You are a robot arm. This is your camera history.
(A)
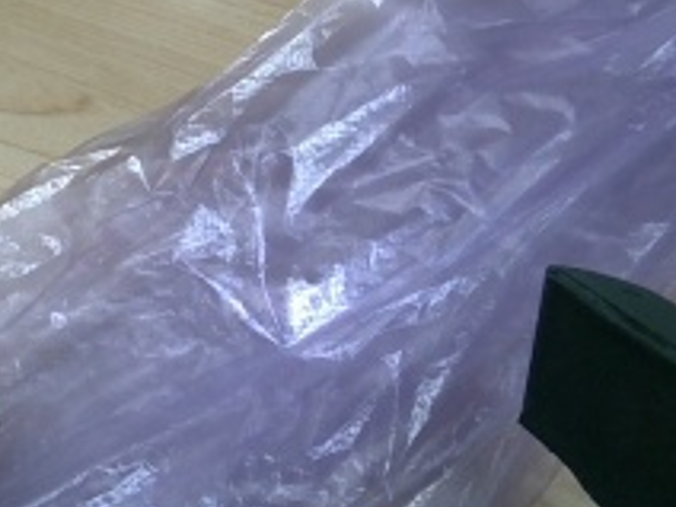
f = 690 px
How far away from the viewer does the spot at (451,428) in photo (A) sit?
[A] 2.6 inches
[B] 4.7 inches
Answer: B
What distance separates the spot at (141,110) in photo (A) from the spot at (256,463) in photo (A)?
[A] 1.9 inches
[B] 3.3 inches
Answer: B
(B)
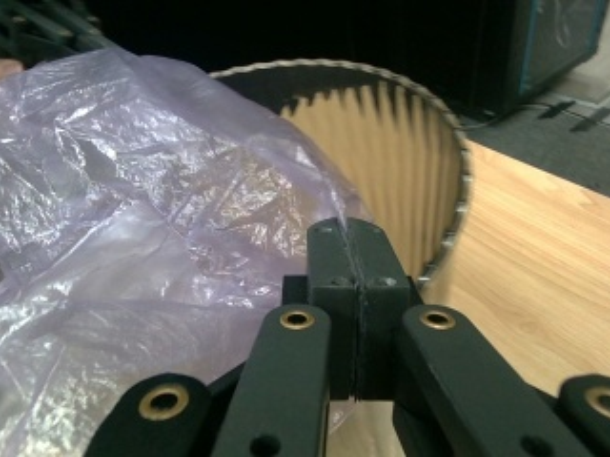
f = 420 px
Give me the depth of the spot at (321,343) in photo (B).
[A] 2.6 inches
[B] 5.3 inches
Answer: A
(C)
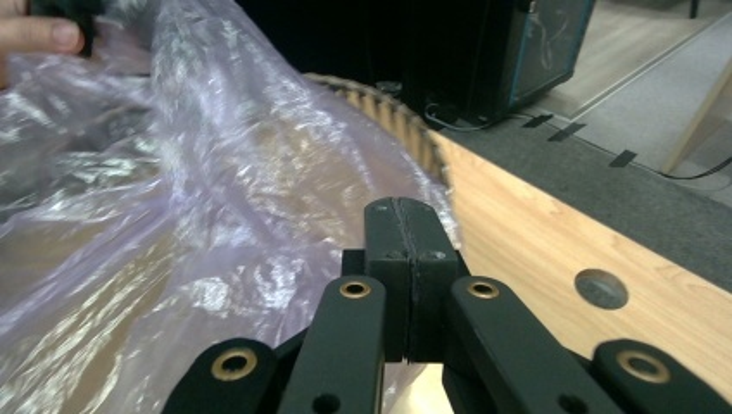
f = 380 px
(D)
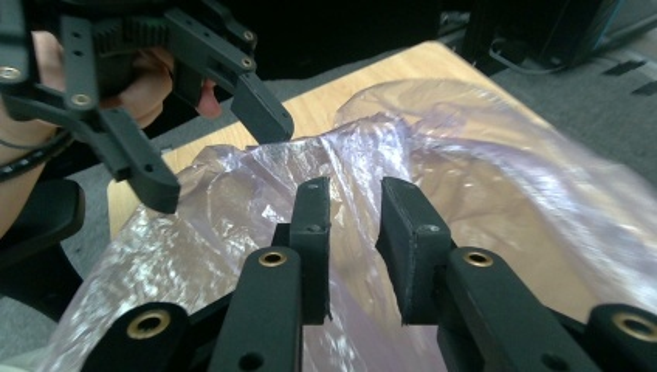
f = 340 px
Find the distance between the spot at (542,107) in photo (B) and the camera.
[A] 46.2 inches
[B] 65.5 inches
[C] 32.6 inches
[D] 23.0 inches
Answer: B
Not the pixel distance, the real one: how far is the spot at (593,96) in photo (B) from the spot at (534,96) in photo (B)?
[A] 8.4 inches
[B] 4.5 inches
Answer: A
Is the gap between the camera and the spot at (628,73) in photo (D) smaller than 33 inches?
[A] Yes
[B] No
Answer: B
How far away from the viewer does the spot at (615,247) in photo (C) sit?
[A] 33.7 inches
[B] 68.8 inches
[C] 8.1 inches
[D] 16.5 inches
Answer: D
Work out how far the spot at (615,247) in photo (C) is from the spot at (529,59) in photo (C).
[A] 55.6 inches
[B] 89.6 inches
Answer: A
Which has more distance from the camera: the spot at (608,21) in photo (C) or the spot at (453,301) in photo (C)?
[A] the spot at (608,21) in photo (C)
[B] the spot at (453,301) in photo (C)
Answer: A
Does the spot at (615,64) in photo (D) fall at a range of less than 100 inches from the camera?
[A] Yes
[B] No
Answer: A
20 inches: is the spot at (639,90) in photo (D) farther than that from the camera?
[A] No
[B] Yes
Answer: B
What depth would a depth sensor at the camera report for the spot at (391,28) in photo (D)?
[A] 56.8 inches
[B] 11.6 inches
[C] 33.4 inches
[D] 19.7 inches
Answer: A
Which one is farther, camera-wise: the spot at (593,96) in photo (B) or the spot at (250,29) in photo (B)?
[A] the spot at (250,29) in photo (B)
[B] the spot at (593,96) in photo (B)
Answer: B
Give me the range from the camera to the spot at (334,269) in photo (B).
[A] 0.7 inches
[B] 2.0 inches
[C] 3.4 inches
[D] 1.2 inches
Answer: C
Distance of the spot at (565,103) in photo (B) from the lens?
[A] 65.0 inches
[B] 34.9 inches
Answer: A
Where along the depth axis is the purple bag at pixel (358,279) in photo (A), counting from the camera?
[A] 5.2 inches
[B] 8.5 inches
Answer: A
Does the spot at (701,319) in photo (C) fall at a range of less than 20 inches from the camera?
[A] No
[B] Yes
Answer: B
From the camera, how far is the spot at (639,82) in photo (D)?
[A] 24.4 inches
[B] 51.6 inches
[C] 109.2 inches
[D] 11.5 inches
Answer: B
